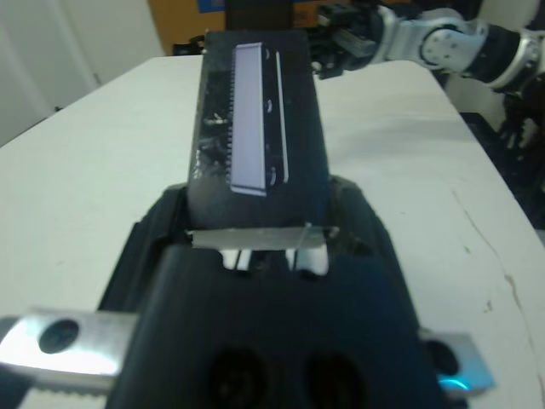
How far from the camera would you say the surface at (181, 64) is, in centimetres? 77.3 centimetres
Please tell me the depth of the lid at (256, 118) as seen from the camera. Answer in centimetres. 10.4 centimetres
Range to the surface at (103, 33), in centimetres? 215.5 centimetres
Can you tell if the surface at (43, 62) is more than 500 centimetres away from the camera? No
